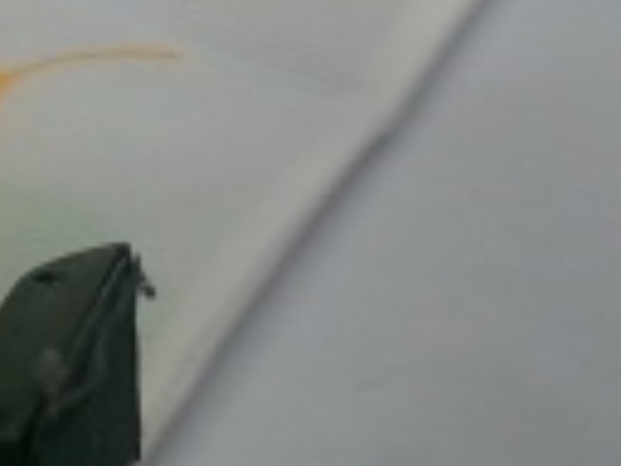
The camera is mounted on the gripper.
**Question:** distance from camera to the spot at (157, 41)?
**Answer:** Its depth is about 18.6 cm.

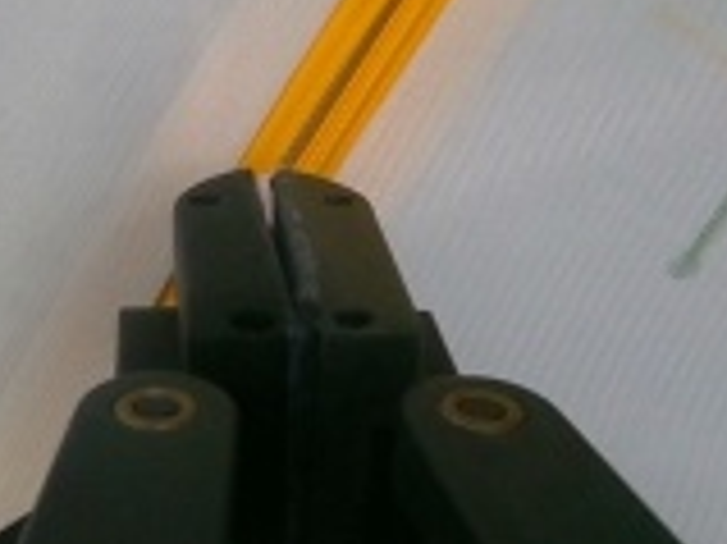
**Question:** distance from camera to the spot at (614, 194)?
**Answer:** Its depth is about 11.9 cm.

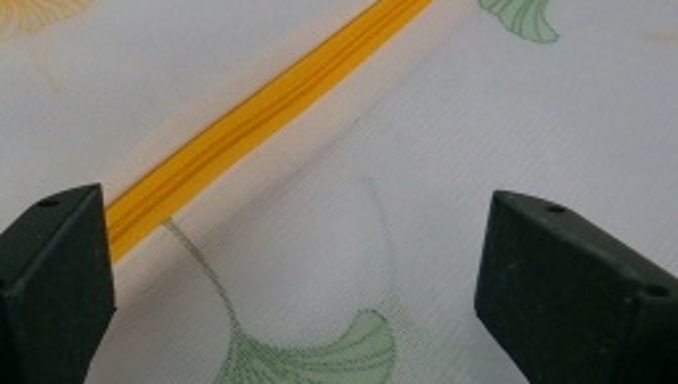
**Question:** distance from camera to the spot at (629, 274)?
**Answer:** Its depth is about 7.6 cm.

